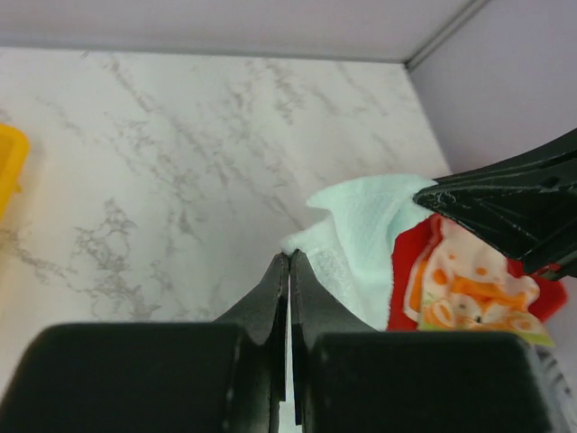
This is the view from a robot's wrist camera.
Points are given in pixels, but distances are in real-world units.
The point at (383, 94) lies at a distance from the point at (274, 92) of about 27.0 cm.
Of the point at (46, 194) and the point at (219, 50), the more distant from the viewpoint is the point at (219, 50).
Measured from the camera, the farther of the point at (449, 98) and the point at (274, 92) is the point at (449, 98).
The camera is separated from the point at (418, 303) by 59.8 cm.
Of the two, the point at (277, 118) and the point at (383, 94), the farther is the point at (383, 94).
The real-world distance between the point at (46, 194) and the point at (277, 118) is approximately 35.2 cm.
